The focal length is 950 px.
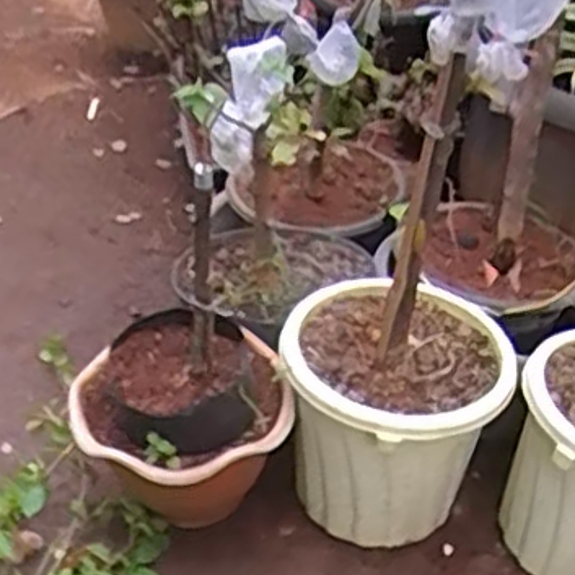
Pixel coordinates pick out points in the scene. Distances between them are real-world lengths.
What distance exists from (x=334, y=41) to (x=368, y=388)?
1.616ft

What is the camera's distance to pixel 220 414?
3.760ft

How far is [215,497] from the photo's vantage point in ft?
3.694

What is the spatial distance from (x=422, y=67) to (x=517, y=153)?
1.672ft

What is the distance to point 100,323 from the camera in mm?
1503

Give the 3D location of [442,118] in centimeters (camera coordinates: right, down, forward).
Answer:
(14.8, -16.0, 91.9)

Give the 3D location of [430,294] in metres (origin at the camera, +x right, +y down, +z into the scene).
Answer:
(0.178, 0.008, 1.176)

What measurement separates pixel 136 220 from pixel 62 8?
958 millimetres

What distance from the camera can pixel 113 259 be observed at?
1634mm

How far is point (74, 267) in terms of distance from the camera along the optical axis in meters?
1.629

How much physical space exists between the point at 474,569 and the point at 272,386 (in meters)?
0.337

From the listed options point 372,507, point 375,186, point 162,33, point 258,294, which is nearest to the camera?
point 372,507

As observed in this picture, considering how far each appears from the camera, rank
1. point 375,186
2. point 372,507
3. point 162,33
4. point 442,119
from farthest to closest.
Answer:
point 162,33
point 375,186
point 372,507
point 442,119

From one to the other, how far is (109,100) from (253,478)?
1139mm

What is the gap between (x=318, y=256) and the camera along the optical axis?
1.337 m

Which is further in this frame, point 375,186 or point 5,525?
point 375,186

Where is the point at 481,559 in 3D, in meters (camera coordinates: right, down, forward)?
(0.238, 0.336, 1.133)

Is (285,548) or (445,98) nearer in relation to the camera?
(445,98)

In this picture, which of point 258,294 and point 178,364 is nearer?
point 178,364

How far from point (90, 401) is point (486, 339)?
46.5 cm

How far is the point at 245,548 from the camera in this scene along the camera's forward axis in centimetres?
114.7

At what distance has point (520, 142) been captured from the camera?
1221mm

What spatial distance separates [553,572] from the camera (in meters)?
1.093
